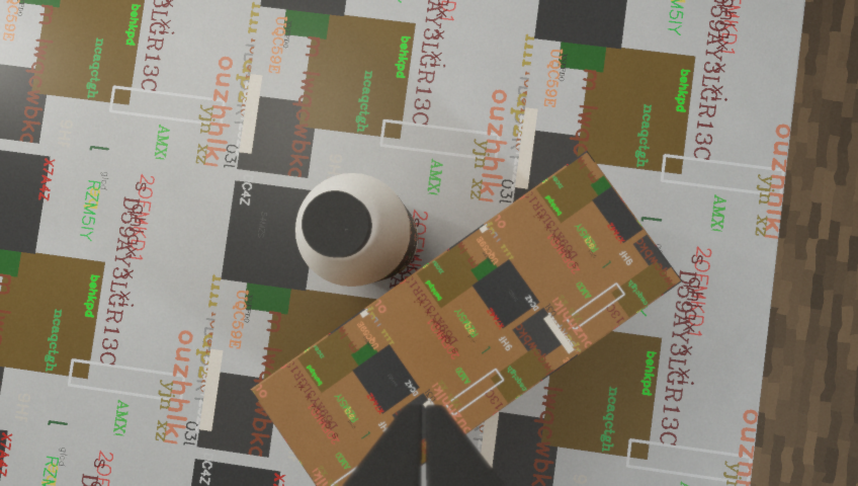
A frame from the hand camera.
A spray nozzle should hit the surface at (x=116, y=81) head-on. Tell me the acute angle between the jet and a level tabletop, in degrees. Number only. 90
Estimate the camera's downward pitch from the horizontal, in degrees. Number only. 87
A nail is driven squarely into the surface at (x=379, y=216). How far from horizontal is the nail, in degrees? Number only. 30
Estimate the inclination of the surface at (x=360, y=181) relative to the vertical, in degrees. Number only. 30
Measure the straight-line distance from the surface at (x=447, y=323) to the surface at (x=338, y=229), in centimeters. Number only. 7
